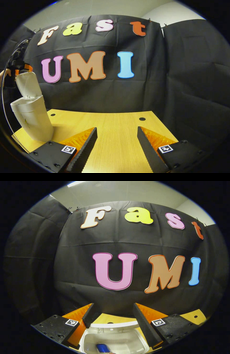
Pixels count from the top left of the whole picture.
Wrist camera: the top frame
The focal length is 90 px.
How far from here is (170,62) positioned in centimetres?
79.6

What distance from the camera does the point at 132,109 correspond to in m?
0.876

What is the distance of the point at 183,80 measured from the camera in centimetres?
64.8

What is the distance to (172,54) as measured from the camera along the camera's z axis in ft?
2.463

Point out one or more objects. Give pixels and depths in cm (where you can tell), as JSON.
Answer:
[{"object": "white bin", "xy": [32, 119]}, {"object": "cable", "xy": [2, 100]}, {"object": "bare wooden table", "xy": [112, 152], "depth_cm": 29.6}]

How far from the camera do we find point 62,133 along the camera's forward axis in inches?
15.89

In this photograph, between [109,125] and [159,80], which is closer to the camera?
[109,125]

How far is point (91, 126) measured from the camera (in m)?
0.529

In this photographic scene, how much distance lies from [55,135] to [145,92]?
2.971 feet

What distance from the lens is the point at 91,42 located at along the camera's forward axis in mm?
759

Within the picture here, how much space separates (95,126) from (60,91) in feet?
1.868

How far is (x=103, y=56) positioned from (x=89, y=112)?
62.0 cm

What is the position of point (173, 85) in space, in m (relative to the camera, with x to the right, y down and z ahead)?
(0.617, -0.040, 0.784)

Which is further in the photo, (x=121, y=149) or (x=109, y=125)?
(x=109, y=125)

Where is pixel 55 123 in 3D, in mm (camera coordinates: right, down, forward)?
(-488, 315, 519)

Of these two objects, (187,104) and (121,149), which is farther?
(187,104)

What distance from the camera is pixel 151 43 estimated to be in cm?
78.3

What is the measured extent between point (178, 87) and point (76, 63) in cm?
104.7
